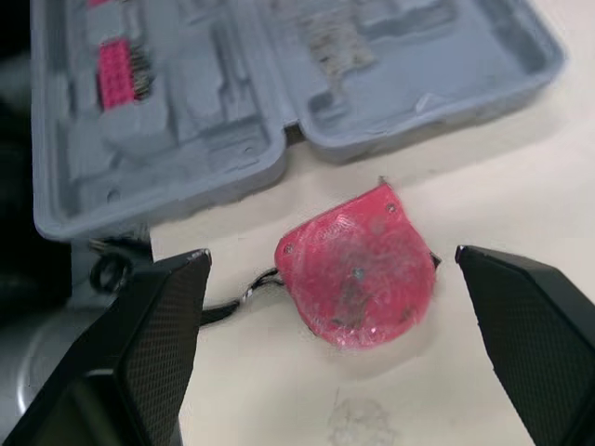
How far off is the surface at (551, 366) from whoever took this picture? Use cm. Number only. 6.4
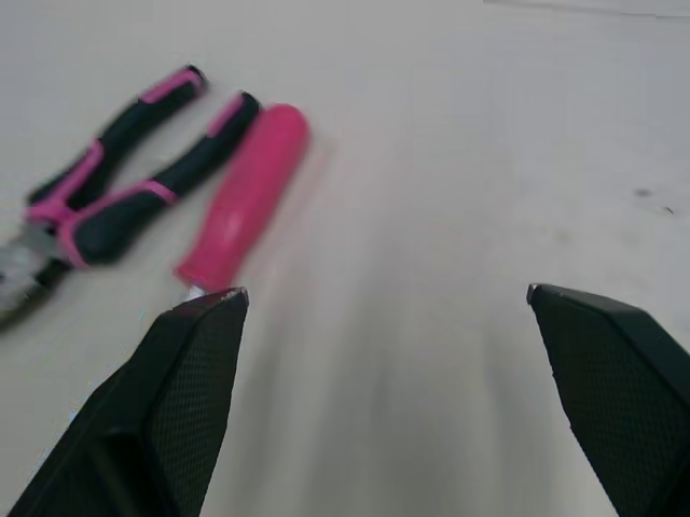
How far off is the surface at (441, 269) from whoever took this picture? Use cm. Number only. 15.2
